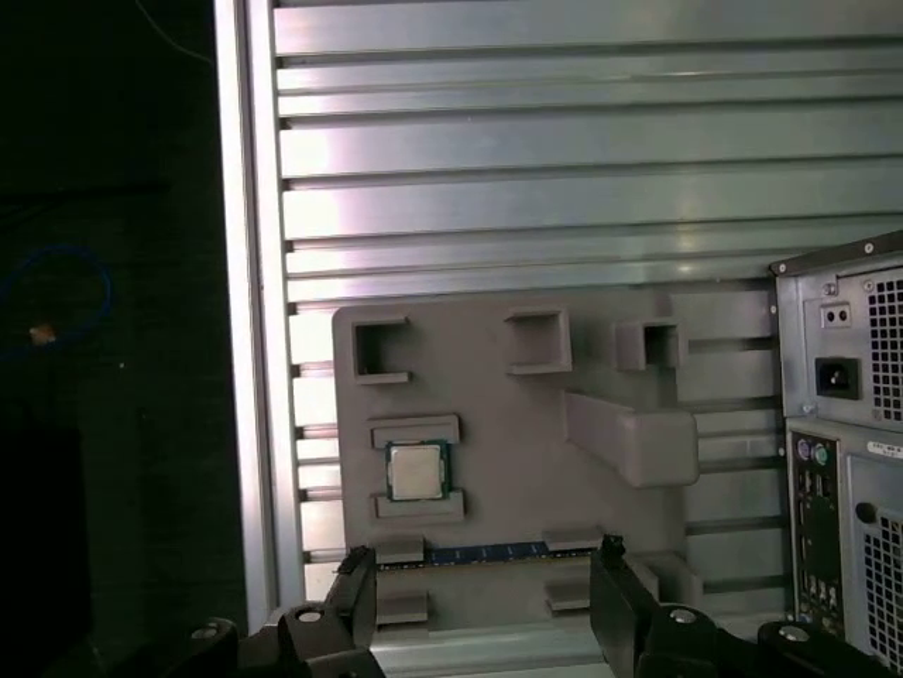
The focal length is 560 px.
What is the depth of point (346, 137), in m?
0.363
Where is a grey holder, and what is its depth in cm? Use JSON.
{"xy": [651, 448], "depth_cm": 21.9}
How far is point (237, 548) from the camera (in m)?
1.197
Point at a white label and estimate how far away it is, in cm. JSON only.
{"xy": [889, 451], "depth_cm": 27.9}
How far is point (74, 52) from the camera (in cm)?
119.4
